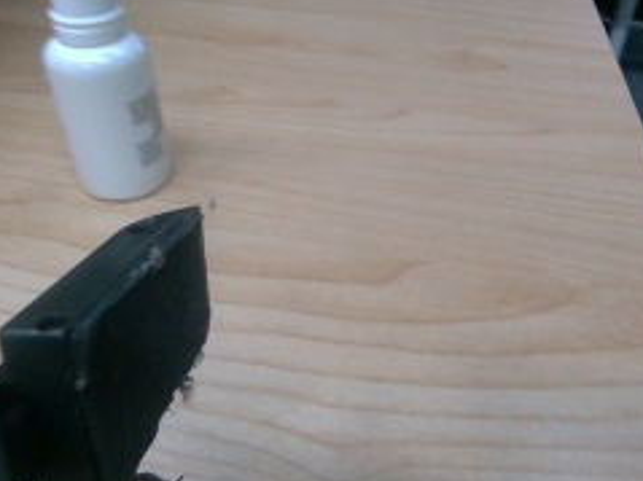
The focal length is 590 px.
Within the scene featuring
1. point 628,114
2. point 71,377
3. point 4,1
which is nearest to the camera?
point 71,377

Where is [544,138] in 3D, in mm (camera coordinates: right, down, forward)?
(96, -44, 242)

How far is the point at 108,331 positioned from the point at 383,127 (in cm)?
19.4

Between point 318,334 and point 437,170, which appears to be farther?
point 437,170

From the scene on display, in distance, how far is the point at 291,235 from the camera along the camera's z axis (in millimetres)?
195

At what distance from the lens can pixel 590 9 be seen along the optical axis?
14.32 inches

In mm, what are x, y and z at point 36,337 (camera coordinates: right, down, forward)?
(-29, 10, 65)

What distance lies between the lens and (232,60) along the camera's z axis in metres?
0.30

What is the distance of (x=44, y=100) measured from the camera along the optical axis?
0.26m

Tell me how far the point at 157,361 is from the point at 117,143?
0.13 metres

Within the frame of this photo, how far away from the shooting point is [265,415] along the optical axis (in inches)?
5.70

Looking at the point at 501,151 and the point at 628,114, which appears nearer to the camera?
the point at 501,151

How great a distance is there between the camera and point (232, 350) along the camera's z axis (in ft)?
0.53

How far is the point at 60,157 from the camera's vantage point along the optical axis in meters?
0.23

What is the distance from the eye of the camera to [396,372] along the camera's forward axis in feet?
0.50

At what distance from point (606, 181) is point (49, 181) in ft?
0.68

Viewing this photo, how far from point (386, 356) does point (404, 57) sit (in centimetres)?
19.4

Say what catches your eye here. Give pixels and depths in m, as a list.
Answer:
- dropper bottle (106, 73): 0.181 m
